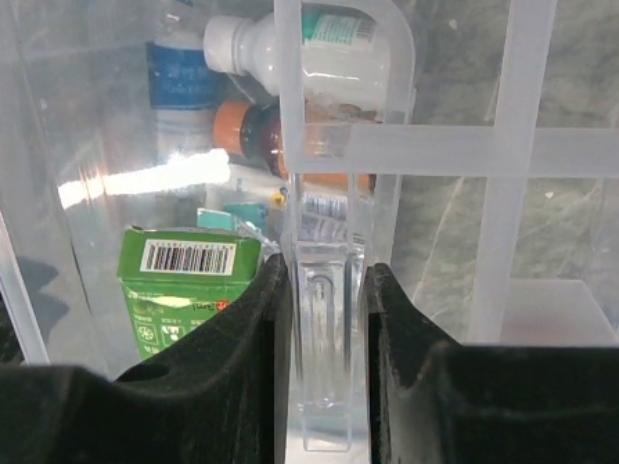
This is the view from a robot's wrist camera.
The surface at column 226, row 391 appears at a camera distance of 2.9 inches.
The camera depth at the green carton at column 187, row 279 is 5.3 inches.
From the look of it, the surface at column 612, row 97 is 10.5 inches from the camera.
